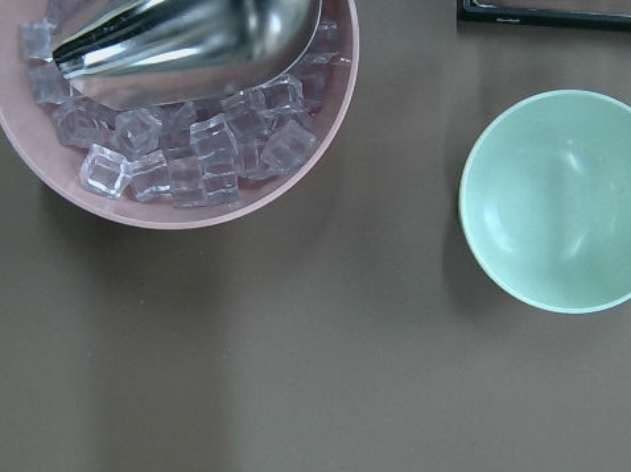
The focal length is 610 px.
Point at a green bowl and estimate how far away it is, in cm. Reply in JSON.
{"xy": [572, 187], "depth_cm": 40.7}
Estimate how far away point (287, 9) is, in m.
0.31
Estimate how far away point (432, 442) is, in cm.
40.9
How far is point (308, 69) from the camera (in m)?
0.36
